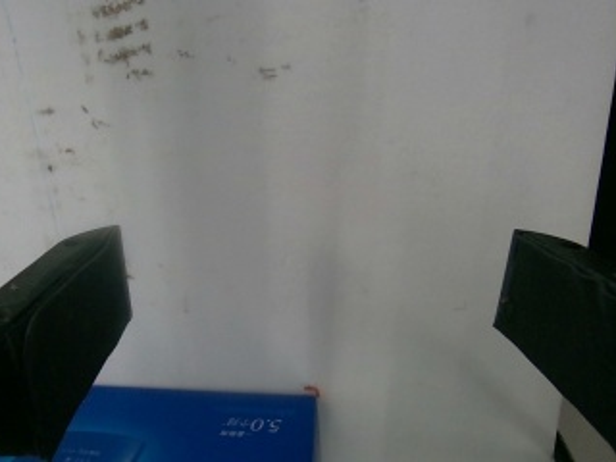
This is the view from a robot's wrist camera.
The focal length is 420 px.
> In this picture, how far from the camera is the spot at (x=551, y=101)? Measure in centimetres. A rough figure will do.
21 centimetres
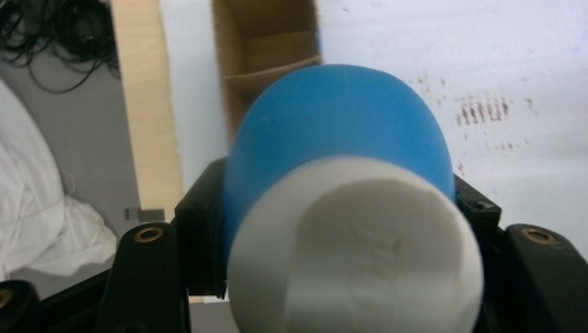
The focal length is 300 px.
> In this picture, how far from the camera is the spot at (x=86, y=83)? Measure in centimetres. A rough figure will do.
121 centimetres
